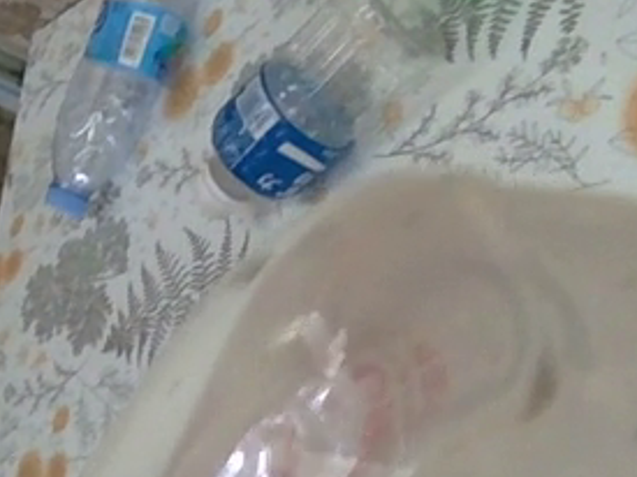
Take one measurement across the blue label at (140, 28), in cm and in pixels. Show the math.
Physical size ≈ 4.8 cm
Edge pixels: (127, 69), (149, 3)
Apparent size = √((149 - 127)² + (69 - 3)²) = 70 px
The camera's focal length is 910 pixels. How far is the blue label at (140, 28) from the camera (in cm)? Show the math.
Distance = focal length × physical size / apparent size = 910 × 4.8 / 70 = 62.4 cm
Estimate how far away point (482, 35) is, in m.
0.446
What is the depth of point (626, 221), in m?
0.347
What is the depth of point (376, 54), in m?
0.501
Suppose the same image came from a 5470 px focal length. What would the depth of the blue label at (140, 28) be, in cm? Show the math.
Distance = focal length × physical size / apparent size = 5470 × 4.8 / 70 = 375.1 cm
